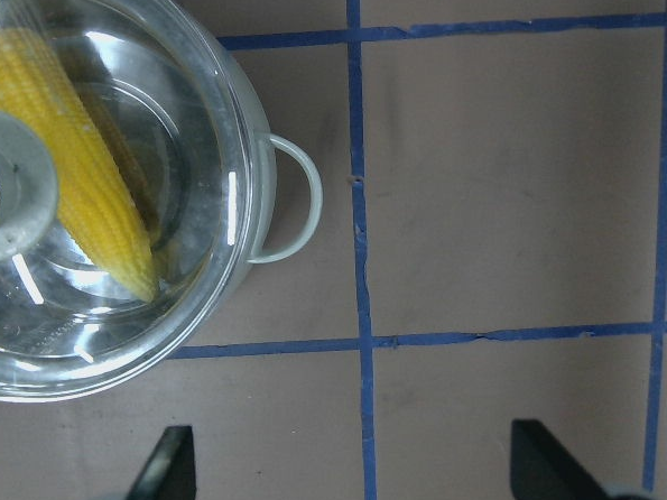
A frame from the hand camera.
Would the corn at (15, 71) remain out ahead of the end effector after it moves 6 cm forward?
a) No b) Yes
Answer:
b
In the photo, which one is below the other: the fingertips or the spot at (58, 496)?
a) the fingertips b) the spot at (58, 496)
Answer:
b
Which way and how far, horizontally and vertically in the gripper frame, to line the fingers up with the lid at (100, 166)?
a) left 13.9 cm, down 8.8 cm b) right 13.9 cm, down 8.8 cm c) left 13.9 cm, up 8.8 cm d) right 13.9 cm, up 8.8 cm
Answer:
c
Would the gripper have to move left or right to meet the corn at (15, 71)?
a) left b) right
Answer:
a
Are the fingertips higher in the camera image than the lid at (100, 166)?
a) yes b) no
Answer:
b
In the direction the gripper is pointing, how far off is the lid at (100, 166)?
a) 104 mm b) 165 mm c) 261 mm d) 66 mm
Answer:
b
